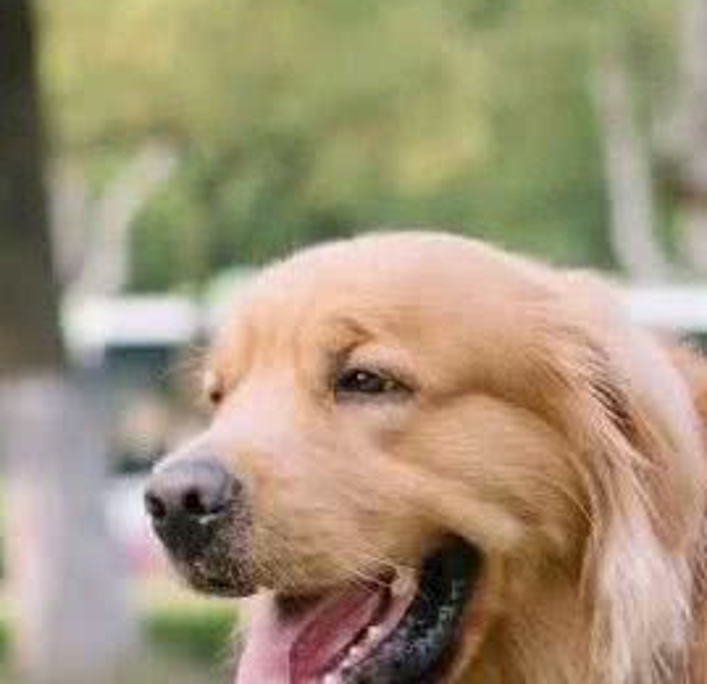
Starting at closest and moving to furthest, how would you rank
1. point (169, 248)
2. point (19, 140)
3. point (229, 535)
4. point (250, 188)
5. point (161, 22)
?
point (229, 535) < point (19, 140) < point (161, 22) < point (250, 188) < point (169, 248)

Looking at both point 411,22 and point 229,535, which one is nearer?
point 229,535

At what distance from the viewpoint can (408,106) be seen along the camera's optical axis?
112ft

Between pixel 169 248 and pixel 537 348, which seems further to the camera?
pixel 169 248

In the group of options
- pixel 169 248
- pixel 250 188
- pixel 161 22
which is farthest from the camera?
pixel 169 248

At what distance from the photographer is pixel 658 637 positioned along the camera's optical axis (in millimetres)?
4311

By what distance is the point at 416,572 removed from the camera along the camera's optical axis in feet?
14.2

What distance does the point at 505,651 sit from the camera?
4.41 meters

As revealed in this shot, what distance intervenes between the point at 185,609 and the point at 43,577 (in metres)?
7.89

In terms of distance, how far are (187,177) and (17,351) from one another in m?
21.0

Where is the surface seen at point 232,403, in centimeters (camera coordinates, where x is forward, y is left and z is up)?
(437, 17, -9)

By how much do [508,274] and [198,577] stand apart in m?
0.64

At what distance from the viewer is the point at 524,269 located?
4.49 m

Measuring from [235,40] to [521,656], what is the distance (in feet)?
94.9

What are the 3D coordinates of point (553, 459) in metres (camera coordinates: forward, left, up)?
(4.34, -0.28, -0.16)

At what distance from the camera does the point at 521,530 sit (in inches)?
171

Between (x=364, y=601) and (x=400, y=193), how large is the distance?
37475mm

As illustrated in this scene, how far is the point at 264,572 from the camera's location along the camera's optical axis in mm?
4201

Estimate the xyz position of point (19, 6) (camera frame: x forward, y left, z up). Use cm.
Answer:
(1902, 206, 207)

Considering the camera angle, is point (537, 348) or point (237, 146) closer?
point (537, 348)

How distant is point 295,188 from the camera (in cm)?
3807

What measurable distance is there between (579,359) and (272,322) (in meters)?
0.44

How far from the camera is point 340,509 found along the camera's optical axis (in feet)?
13.9
